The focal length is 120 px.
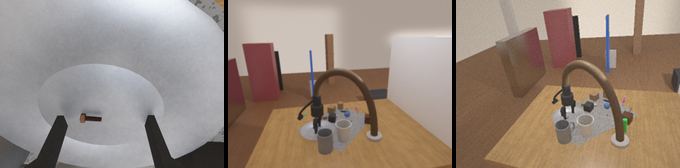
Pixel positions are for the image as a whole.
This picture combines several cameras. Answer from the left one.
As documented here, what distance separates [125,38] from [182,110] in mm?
80

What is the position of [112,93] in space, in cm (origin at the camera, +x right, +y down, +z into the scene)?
(0.1, 0.8, 9.9)

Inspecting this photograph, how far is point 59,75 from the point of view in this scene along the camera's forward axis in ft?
0.294

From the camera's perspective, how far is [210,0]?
0.061 metres

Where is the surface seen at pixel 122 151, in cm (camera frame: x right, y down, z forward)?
(1.4, 9.0, 15.8)

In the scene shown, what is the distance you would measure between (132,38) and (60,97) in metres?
0.079

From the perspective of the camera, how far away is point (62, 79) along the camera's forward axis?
9.2 cm

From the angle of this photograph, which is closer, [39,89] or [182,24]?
[182,24]

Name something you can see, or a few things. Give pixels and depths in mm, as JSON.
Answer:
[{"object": "bolt", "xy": [89, 118], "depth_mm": 113}, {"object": "plate", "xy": [110, 77], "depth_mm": 89}]

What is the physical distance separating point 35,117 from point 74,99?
0.170 ft

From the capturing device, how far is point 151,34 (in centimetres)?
6.0

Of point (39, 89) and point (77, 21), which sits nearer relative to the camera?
point (77, 21)

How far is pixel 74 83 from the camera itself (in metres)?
0.094

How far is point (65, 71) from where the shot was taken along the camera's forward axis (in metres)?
0.087

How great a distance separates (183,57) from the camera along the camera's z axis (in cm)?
6.8

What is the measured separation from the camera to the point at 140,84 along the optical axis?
3.62 inches
